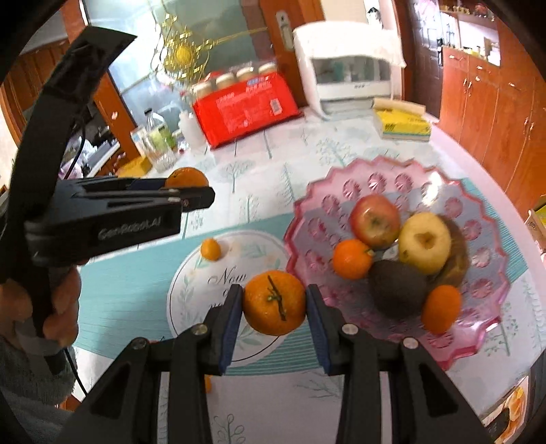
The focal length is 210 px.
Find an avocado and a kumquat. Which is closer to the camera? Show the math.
Avocado: at (398, 289), depth ≈ 16.0 cm
Kumquat: at (211, 249), depth ≈ 29.3 cm
Depths: 16.0 < 29.3
Closer: avocado
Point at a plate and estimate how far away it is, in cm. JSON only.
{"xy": [341, 178], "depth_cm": 26.5}
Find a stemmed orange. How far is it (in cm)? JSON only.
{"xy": [273, 301], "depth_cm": 10.6}
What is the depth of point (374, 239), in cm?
21.6
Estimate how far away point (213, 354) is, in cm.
6.8
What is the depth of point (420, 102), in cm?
203.4
